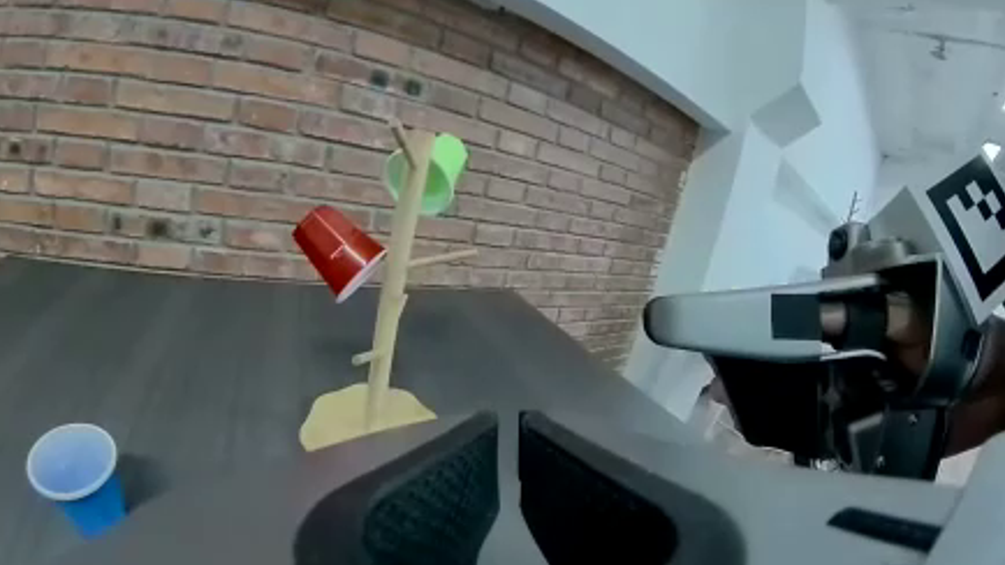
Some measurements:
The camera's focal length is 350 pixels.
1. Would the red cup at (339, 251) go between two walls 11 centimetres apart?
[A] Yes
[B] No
A
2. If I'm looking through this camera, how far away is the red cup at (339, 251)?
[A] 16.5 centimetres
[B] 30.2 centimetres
B
